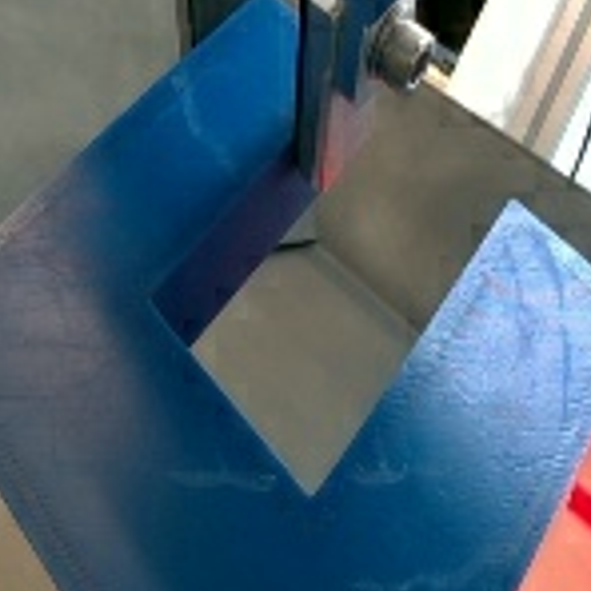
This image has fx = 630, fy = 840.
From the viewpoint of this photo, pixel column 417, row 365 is 16.1 cm away.
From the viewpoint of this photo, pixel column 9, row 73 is 32.8 cm away.
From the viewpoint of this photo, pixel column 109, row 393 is 15.0 cm away.
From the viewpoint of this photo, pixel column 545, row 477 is 15.3 cm away.
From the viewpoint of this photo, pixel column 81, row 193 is 17.1 cm away.
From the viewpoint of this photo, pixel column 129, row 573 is 13.5 cm away.
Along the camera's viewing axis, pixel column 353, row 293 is 55.8 cm out.
